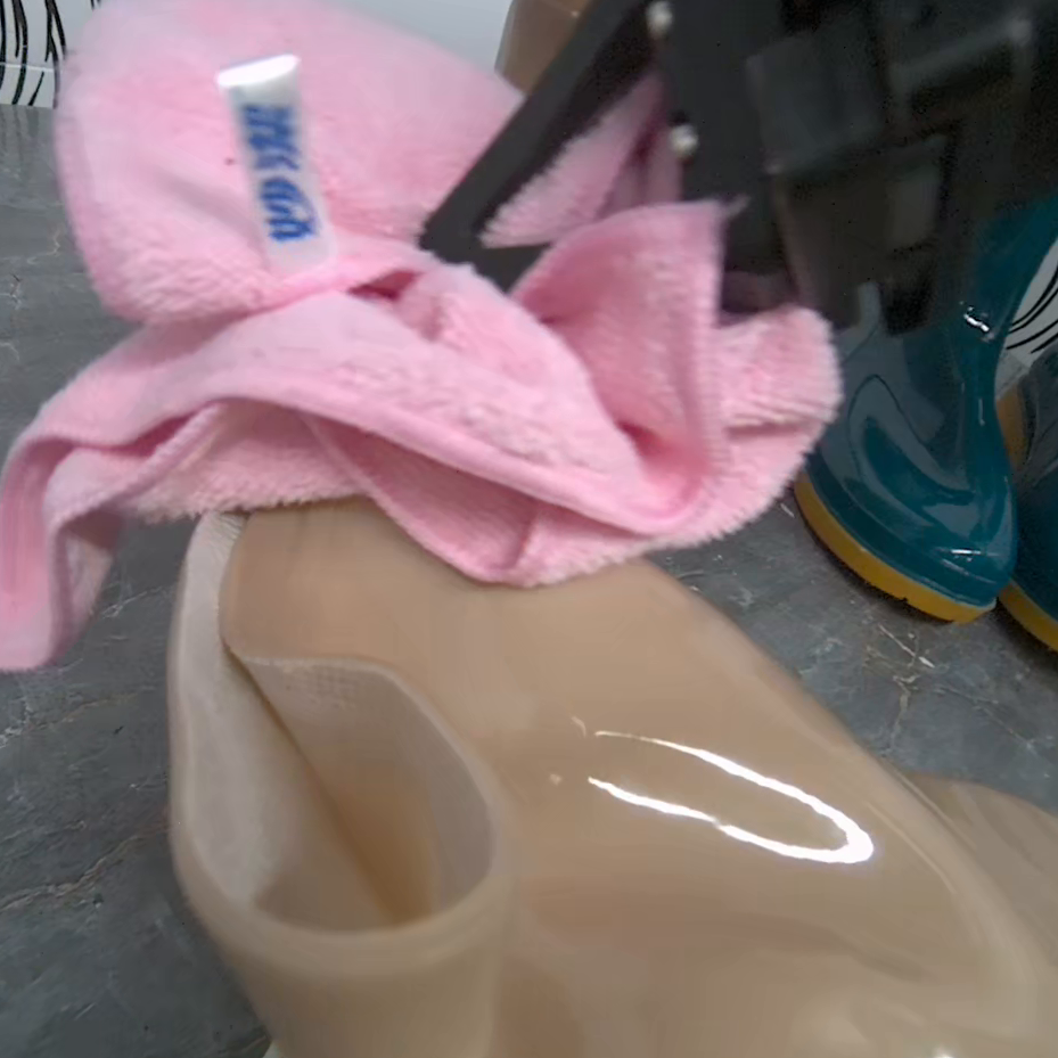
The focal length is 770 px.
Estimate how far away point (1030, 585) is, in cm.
33.4
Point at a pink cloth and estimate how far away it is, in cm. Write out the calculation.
Pixel: (562, 427)
Edge pixels: (136, 333), (797, 463)
Size in pixels = √((797 - 136)² + (463 - 333)²) = 674 px
Real size ≈ 13.1 cm
Distance from the camera = focal length × real size / size in pixels = 770 × 13.1 / 674 = 15.0 cm
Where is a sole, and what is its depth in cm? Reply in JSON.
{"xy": [866, 565], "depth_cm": 33.4}
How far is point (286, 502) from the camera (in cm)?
14.9
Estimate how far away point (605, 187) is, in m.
0.157
